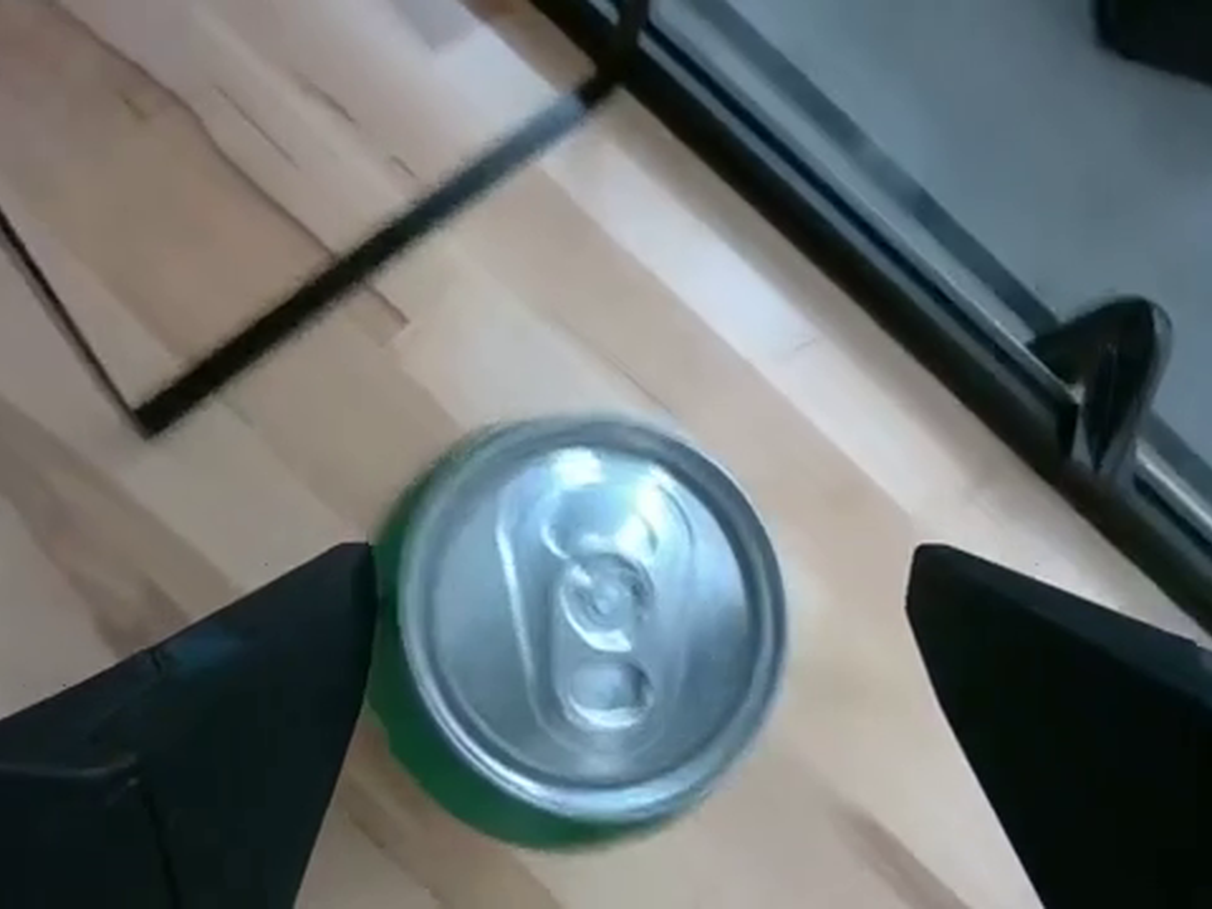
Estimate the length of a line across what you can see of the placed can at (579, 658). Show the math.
Physical span: about 5.7 cm
Edges: (579, 420), (579, 844)
Span in pixels = 844 - 420 = 424 px
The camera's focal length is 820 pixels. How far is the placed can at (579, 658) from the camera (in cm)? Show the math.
Depth = focal length * physical span / span in pixels = 820 * 5.7 / 424 = 11.0 cm
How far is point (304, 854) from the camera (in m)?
0.09
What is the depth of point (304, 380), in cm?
23.3
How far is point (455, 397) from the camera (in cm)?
24.4
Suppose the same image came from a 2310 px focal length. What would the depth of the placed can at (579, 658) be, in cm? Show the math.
Depth = focal length * physical span / span in pixels = 2310 * 5.7 / 424 = 31.1 cm
